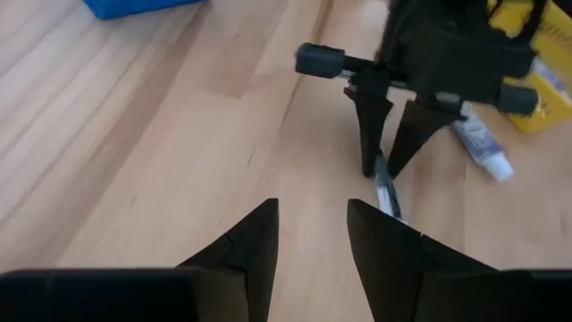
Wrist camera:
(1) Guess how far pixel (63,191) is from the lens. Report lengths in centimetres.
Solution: 22.4 centimetres
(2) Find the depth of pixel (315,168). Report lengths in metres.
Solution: 0.261 metres
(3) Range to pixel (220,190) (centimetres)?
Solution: 24.1 centimetres
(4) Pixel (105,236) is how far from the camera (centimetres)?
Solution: 21.4 centimetres
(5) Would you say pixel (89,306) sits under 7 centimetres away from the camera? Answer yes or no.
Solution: yes
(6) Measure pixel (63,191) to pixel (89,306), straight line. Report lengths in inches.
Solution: 9.5 inches
